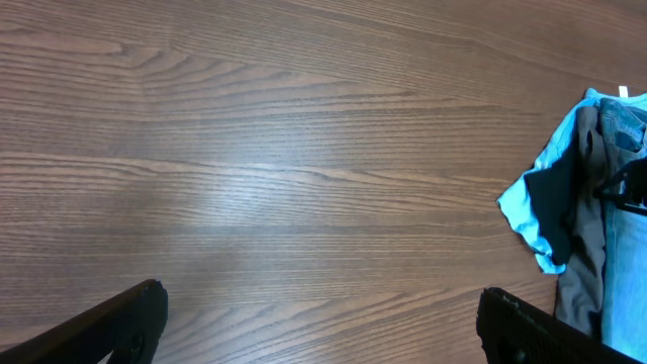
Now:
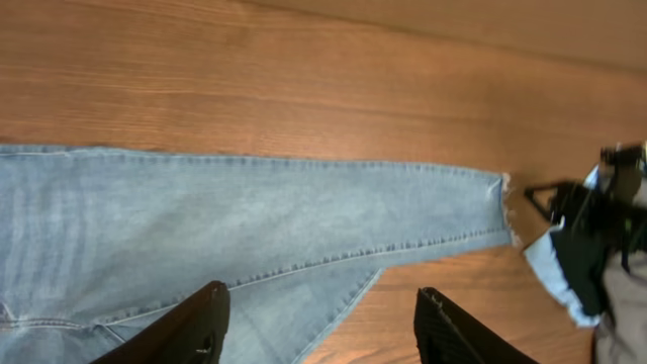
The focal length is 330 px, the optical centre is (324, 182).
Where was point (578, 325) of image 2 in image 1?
[544, 272]
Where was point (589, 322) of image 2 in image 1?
[555, 269]
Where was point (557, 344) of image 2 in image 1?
[522, 293]
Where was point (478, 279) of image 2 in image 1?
[447, 223]
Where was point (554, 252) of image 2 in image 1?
[529, 198]
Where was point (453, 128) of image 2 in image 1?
[429, 47]
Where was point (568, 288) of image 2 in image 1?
[540, 236]
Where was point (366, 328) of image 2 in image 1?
[315, 276]
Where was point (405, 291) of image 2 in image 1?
[364, 235]
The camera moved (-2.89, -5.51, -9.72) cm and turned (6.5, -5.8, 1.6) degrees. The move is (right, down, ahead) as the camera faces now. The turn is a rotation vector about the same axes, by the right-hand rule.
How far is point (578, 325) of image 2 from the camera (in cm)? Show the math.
Same point in image 1: (544, 272)
Lens distortion: small
With the camera's turn undone = (544, 272) rotated by (-6.5, 5.8, -1.6) degrees = (610, 315)
Parallax in x = 610 − 578 = 32 px
Pixels from centre = 610 − 324 = 286 px
Depth = (focal length × move right − pixels from centre × move ahead) ÷ parallax = (330 × (-2.89) − 286 × (-9.72)) ÷ 32 = (-953.7 − (-2779.92)) ÷ 32 = 1826.22 ÷ 32 = 57.1 cm
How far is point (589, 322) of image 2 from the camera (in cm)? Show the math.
Same point in image 1: (555, 269)
Lens distortion: small
With the camera's turn undone = (555, 269) rotated by (-6.5, 5.8, -1.6) degrees = (623, 312)
Parallax in x = 623 − 589 = 34 px
Pixels from centre = 623 − 324 = 299 px
Depth = (focal length × move right − pixels from centre × move ahead) ÷ parallax = (330 × (-2.89) − 299 × (-9.72)) ÷ 34 = (-953.7 − (-2906.28)) ÷ 34 = 1952.58 ÷ 34 = 57.4 cm
